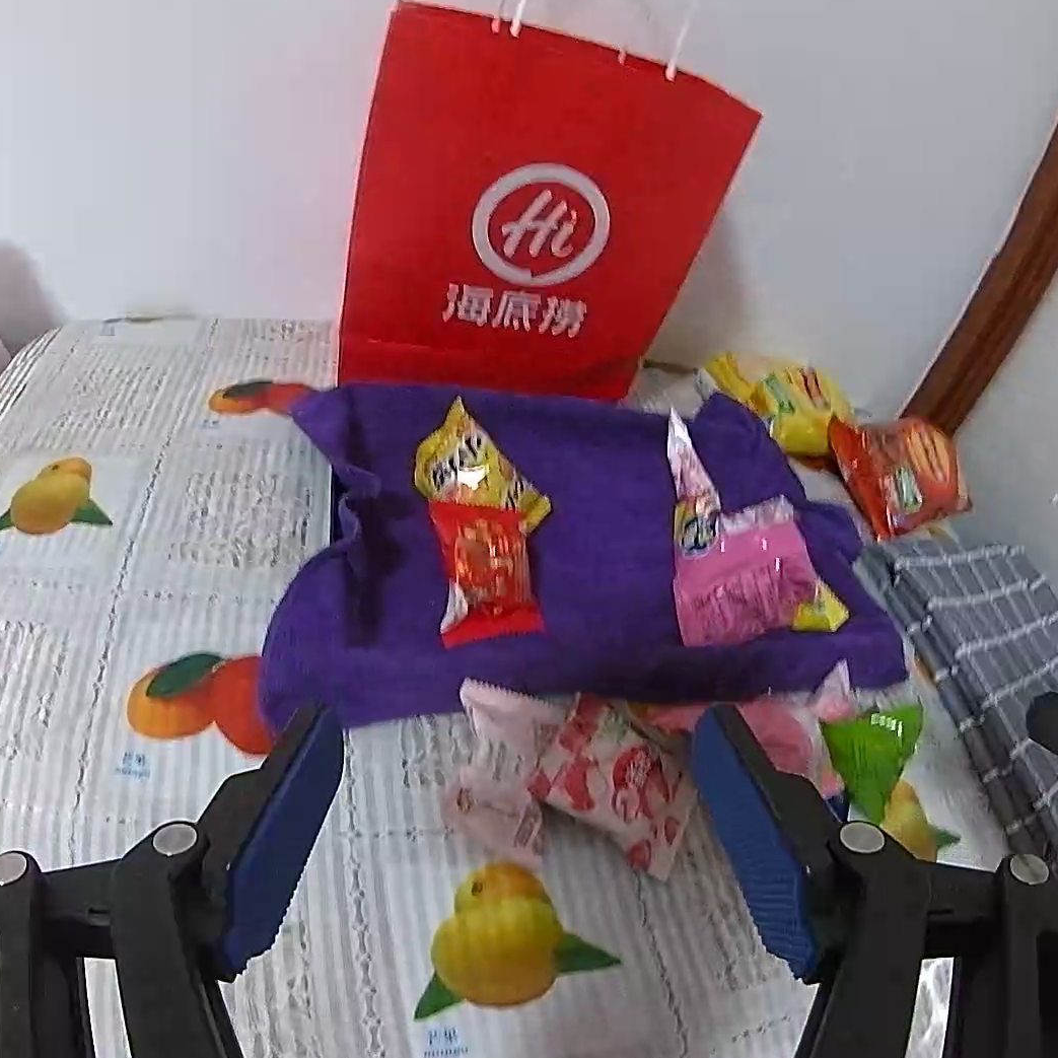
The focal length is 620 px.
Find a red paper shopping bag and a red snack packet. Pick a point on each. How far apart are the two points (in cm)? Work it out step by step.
Red paper shopping bag: at (544, 180), depth ≈ 31.8 cm
Red snack packet: at (482, 541), depth ≈ 31.5 cm
Difference in the image plane ≈ 21.5 cm
Depth difference = 31.8 − 31.5 = 0.3 cm
Total distance = √(difference in the image plane² + depth difference²) = √(21.5² + 0.3²) = 21.5 cm
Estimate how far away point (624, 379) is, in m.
0.467
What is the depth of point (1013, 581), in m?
0.466
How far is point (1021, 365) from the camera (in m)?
0.549
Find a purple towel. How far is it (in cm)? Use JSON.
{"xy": [353, 637], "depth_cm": 26.3}
